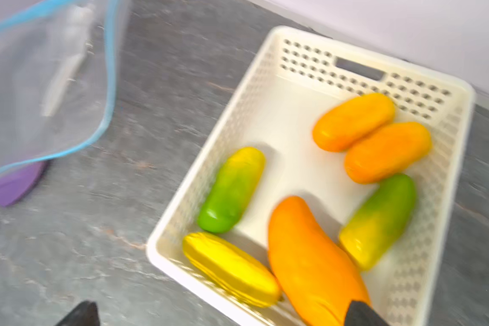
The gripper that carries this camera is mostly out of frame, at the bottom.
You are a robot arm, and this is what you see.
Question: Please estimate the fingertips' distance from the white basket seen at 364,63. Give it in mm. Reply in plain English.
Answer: The fingertips are 381 mm from the white basket seen at 364,63.

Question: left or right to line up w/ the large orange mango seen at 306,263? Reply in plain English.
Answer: Right!

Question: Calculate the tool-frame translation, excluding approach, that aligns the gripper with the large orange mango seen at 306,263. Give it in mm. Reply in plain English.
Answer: In the gripper's own frame, pointing the fingers straight at the large orange mango seen at 306,263 calls for a shift of 90 mm right and 136 mm down.

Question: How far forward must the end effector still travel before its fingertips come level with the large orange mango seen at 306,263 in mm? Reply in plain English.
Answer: 158 mm.

